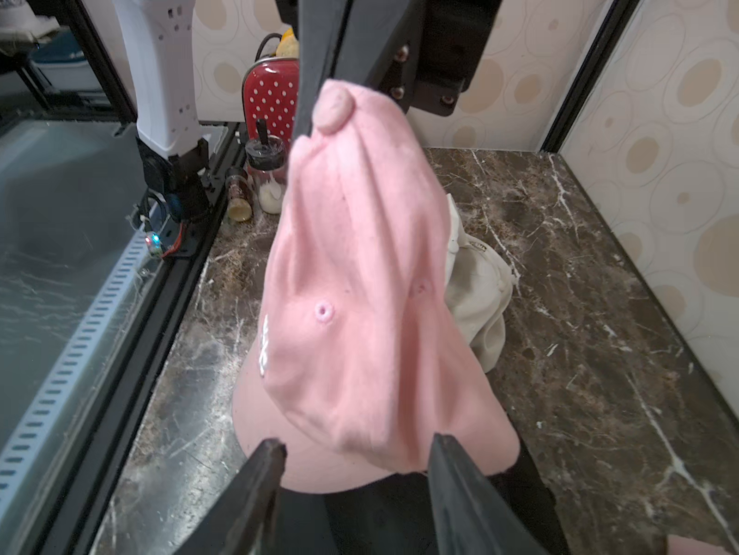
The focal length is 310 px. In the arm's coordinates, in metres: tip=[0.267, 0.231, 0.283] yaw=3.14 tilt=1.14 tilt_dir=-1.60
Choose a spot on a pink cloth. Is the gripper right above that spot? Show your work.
Pink cloth: pixel (360, 376)
Spot straight below the gripper: (341, 515)
Error right in the picture ≈ 0.000 m
Error up in the picture ≈ 0.021 m
Picture right, in the arm's axes = (cos(yaw), sin(yaw)) = (cos(3.14), sin(3.14)) = (-1.000, 0.002)
Picture up, in the arm's axes = (-sin(yaw), cos(yaw)) = (-0.002, -1.000)
Move = error right × picture right + error up × picture up = 0.000 × (-1.000, 0.002) + 0.021 × (-0.002, -1.000) = (0.000, -0.021) m
New position = tip + move = (0.267, 0.231) + (0.000, -0.021) = (0.267, 0.210) m
Length of the move = √(0.000² + (-0.021)²) = 0.021 m
Lined up (within 0.02 m)? 0.021 ≥ 0.02, so no
